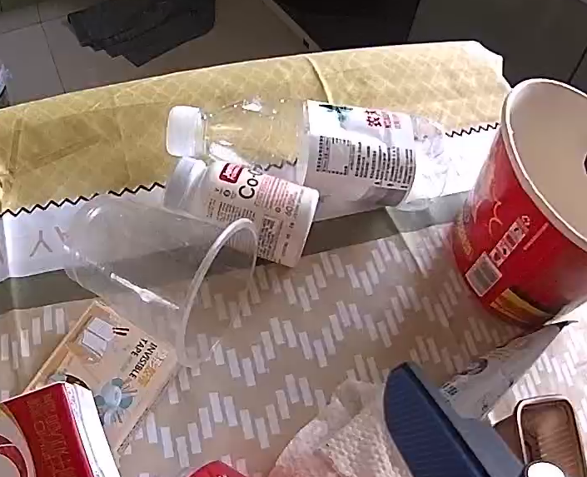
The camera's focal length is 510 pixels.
the red-and-white milk carton located at (27, 464) ↔ the crumpled paper towel located at (351, 473) distance (centimetres) = 14.6
more distant: the spot at pixel (546, 276) or the crumpled paper towel located at (351, 473) = spot at pixel (546, 276)
the red-and-white milk carton located at (27, 464) depth (centimetres) = 17.3
distance from the spot at pixel (308, 151) to the spot at pixel (270, 449) (centimetres) = 16.6
